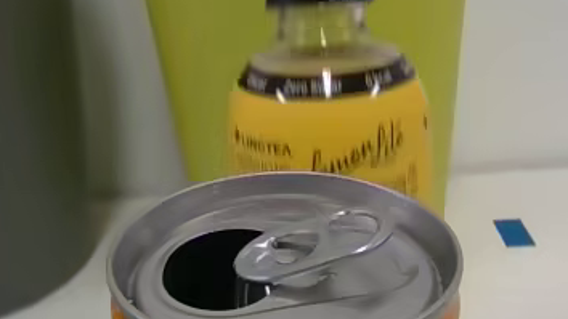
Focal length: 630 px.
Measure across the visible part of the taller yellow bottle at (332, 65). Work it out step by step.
Real span ≈ 4.9 cm
Endpoints: (246, 65), (411, 65)
Span in the image = 411 - 246 = 165 px
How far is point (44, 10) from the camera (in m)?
0.350
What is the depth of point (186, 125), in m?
0.362
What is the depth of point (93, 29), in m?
0.474
